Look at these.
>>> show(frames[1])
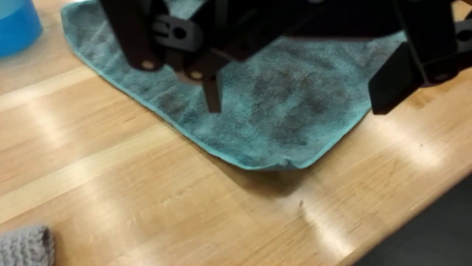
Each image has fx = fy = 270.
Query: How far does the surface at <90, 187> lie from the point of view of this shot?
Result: 20.8 centimeters.
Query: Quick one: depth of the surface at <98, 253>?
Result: 18.4 centimeters.
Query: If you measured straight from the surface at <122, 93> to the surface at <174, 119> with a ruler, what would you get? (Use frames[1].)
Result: 6.5 centimeters.
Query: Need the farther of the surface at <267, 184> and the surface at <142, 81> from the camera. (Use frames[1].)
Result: The surface at <142, 81>.
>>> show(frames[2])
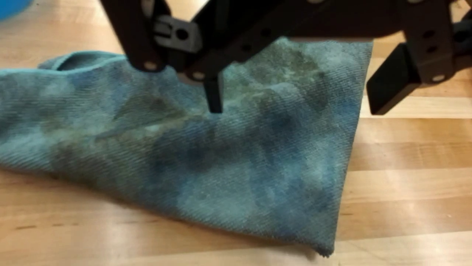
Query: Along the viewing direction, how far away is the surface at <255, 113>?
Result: 16.5 centimeters.
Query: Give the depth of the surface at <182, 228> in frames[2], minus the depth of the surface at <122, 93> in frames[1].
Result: -10.2 centimeters.
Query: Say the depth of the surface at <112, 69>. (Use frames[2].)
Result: 17.0 centimeters.
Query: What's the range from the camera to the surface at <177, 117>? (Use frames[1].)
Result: 23.9 centimeters.
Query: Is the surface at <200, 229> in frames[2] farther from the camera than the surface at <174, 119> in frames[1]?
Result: No.
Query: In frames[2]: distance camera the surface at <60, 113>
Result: 16.1 centimeters.
